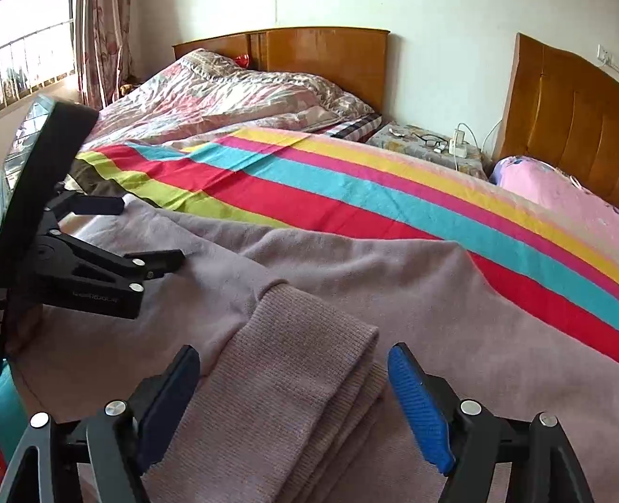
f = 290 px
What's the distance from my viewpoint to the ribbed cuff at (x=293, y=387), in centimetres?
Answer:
12.0
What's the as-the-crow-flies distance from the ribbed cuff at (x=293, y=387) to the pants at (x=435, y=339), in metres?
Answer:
0.099
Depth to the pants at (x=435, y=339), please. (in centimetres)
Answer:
16.6
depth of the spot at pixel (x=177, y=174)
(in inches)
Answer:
14.3
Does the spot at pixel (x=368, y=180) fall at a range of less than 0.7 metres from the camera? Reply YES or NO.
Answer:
YES
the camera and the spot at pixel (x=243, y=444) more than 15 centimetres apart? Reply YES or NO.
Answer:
NO
